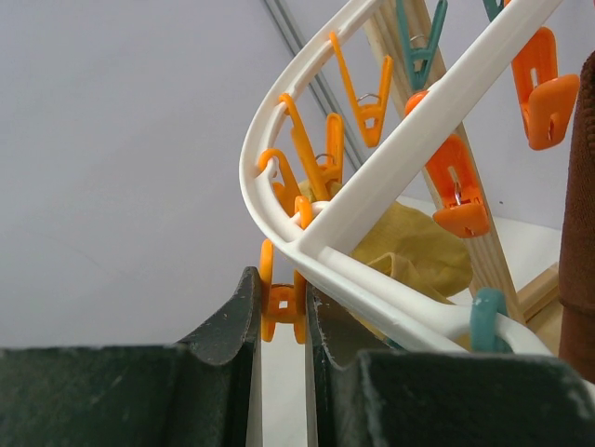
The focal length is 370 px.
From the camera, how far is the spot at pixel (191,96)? 68.9 centimetres
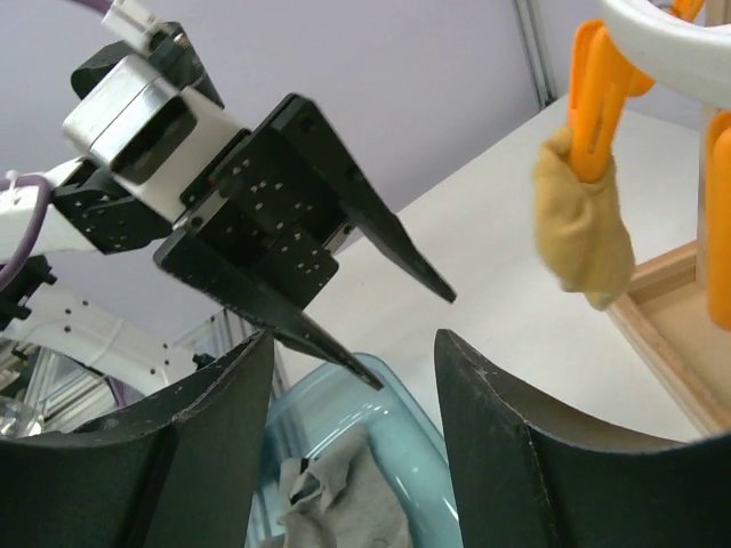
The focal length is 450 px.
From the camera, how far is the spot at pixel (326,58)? 72.2 centimetres
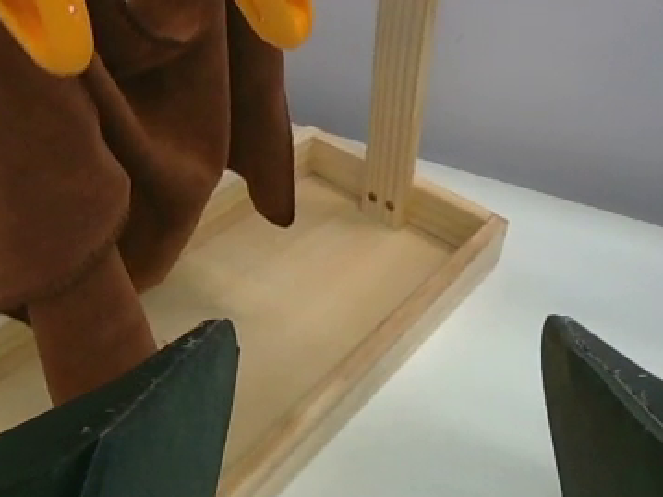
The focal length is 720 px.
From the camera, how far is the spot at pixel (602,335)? 61.8 centimetres
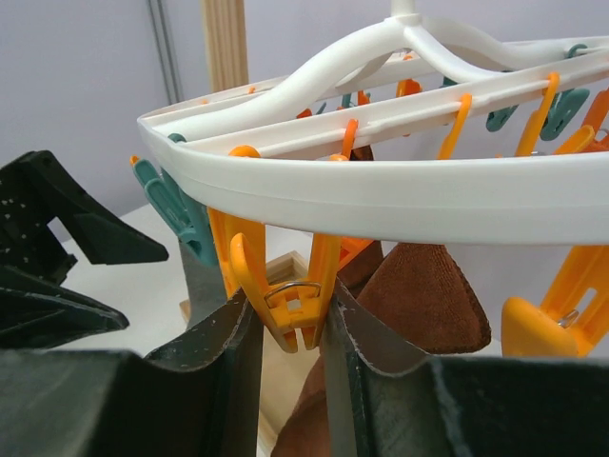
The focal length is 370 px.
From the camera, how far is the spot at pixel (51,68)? 70.9 centimetres
